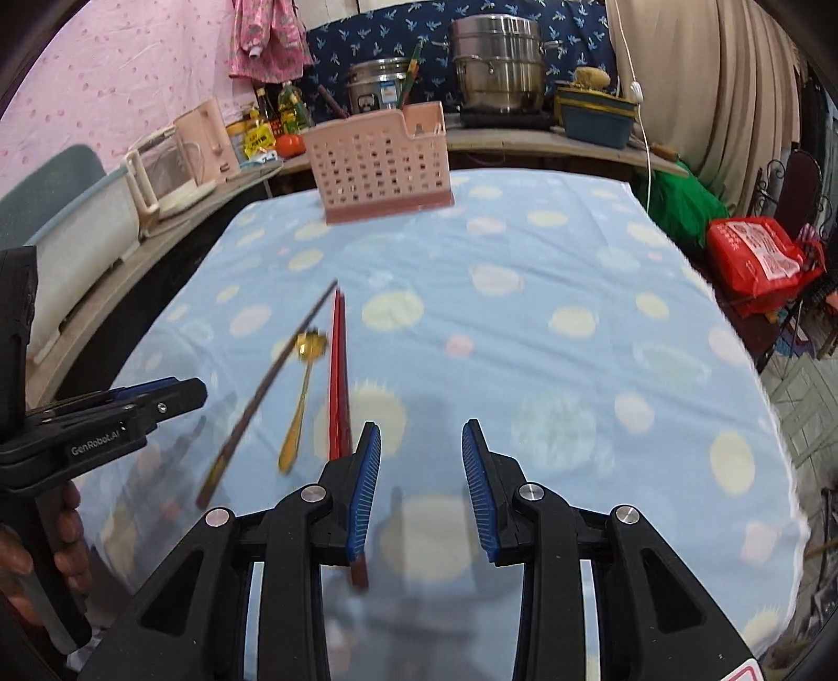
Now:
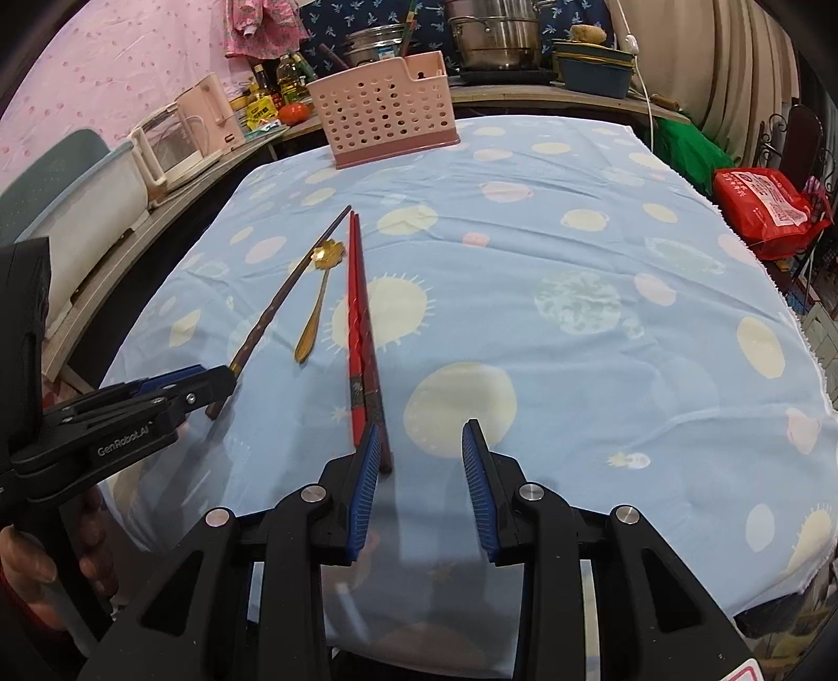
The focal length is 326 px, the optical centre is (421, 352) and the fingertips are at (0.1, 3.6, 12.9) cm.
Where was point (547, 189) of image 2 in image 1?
[537, 279]
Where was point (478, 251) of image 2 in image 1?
[462, 361]
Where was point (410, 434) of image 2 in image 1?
[384, 558]
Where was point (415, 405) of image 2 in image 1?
[390, 535]
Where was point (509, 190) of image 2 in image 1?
[499, 279]
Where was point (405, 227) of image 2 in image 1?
[389, 321]
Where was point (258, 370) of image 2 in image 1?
[242, 472]
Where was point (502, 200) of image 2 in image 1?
[490, 292]
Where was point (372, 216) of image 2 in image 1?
[357, 300]
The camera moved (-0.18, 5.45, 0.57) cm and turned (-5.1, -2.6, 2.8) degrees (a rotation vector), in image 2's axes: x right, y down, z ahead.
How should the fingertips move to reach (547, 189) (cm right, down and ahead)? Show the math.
Same point in image 1: (537, 279)
Lens distortion: too large to triangulate
Depth ~ 25.5 cm
Right of the camera ~ 11.5 cm
Down from the camera ~ -14.9 cm
Offset = (right, down, depth) - fingertips = (11.5, -14.9, 25.5) - (0.1, 3.6, 12.9) = (11.4, -18.5, 12.6) cm
Would closing now pinch that exact spot? no
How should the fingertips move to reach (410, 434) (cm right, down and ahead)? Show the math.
Same point in image 1: (384, 558)
Lens distortion: too large to triangulate
Depth ~ 14.2 cm
Right of the camera = (x - centre x) * depth / focal length = (410 - 421) * 14.2 / 326 = -0.5 cm
Down from the camera = (y - centre y) * depth / focal length = (434 - 352) * 14.2 / 326 = 3.6 cm
Offset = (right, down, depth) - fingertips = (-0.5, 3.6, 14.2) - (0.1, 3.6, 12.9) = (-0.6, 0.0, 1.3) cm
Would closing now pinch that exact spot? maybe
